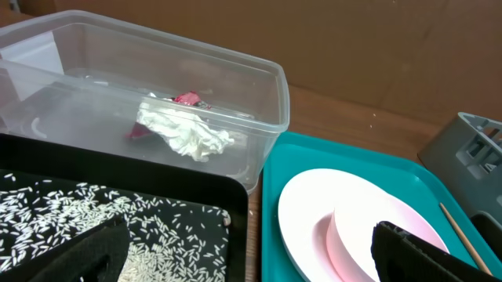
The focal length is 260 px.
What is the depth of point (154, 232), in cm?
24.3
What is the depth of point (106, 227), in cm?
8.2
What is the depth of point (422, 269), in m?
0.069
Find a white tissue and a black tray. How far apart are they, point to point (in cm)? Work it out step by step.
White tissue: at (196, 141), depth ≈ 27.3 cm
Black tray: at (55, 160), depth ≈ 25.1 cm
Difference in the image plane ≈ 13.8 cm
Depth difference = 27.3 − 25.1 = 2.2 cm
Straight-line distance = √(difference in the image plane² + depth difference²) = √(13.8² + 2.2²) = 14.0 cm
